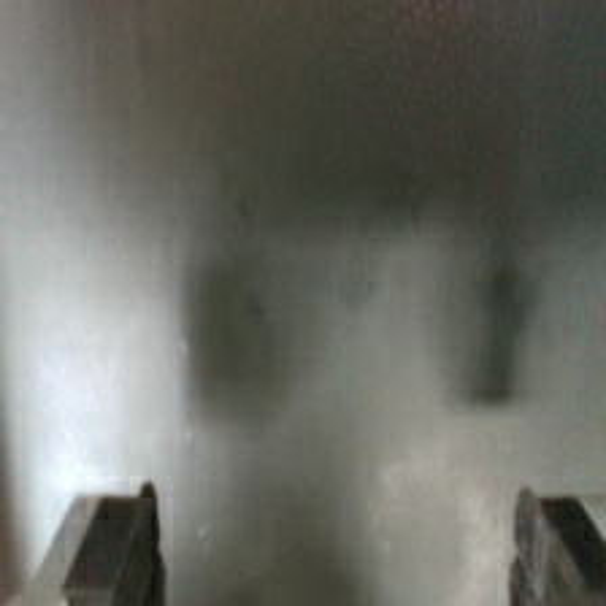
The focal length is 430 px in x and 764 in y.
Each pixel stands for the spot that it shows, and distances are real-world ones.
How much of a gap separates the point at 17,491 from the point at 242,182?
72 millimetres

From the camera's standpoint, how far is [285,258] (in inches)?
3.56

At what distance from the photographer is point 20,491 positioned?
0.343ft

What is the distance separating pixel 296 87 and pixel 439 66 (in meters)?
0.028

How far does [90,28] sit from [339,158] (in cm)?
5.0

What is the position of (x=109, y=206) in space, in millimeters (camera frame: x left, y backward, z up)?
(41, -89, 11)

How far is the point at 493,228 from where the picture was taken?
3.47 inches

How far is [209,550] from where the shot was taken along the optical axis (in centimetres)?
10.6

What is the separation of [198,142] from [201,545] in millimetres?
56

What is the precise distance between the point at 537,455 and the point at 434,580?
3.0 cm

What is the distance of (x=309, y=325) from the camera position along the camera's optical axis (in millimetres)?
94

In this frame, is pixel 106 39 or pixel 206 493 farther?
pixel 206 493

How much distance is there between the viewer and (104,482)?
0.338ft

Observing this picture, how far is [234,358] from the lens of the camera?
0.314ft

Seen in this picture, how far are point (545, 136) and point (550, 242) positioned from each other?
1.3 cm

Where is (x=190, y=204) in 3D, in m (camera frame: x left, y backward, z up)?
(0.024, -0.089, 0.011)

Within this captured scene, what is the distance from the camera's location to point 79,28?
3.23 inches

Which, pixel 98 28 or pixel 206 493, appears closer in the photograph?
pixel 98 28

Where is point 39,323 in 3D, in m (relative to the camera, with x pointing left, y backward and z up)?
(0.059, -0.095, -0.003)

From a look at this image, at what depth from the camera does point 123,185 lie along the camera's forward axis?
0.088 metres
